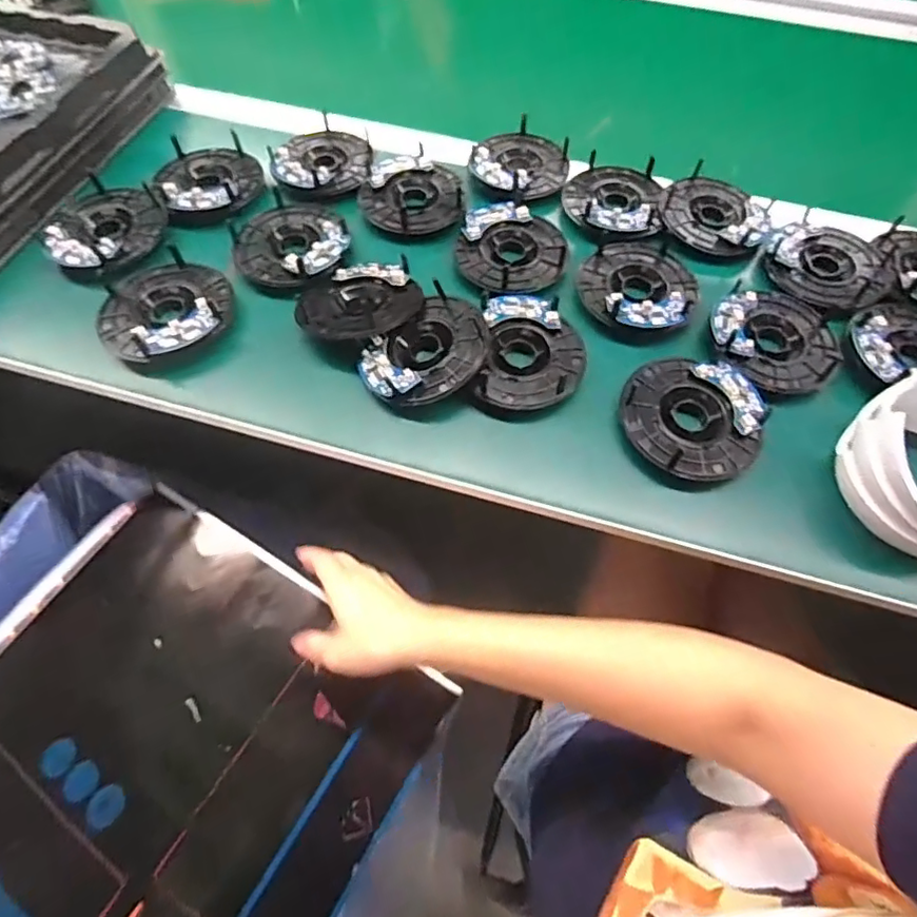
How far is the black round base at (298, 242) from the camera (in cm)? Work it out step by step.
Edges: (232, 247), (351, 247)
True size ≈ 10.4 cm
Size in the image = 351 − 232 = 119 px
Focal length ≈ 590 px
Depth = focal length × true size ÷ size in the image = 590 × 10.4 ÷ 119 = 51.6 cm
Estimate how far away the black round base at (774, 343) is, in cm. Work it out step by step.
Edges: (722, 299), (824, 386)
True size ≈ 10.8 cm
Size in the image = √((824 − 722)² + (386 − 299)²) = 134 px
Depth = focal length × true size ÷ size in the image = 590 × 10.8 ÷ 134 = 47.6 cm
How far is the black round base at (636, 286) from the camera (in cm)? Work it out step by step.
Edges: (575, 290), (698, 290)
True size ≈ 10.6 cm
Size in the image = 698 − 575 = 123 px
Depth = focal length × true size ÷ size in the image = 590 × 10.6 ÷ 123 = 50.8 cm
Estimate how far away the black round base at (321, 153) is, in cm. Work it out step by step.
Edges: (269, 157), (374, 157)
True size ≈ 10.4 cm
Size in the image = 374 − 269 = 105 px
Depth = focal length × true size ÷ size in the image = 590 × 10.4 ÷ 105 = 58.4 cm
